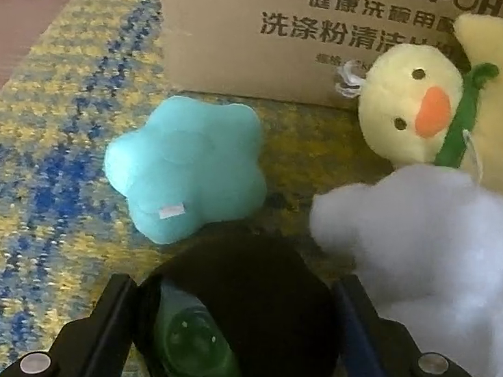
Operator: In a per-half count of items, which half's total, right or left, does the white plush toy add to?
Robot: Right.
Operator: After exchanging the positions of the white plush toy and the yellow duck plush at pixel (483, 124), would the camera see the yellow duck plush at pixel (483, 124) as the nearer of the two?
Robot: Yes.
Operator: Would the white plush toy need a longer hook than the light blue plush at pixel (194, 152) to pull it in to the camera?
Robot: No.
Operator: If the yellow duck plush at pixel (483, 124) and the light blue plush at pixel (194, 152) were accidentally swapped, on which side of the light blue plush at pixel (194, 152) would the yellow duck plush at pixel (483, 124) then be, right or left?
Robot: Left.
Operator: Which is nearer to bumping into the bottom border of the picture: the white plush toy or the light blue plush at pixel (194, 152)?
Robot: The white plush toy.
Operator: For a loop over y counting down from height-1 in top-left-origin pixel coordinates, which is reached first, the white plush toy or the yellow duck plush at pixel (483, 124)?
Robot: The white plush toy.
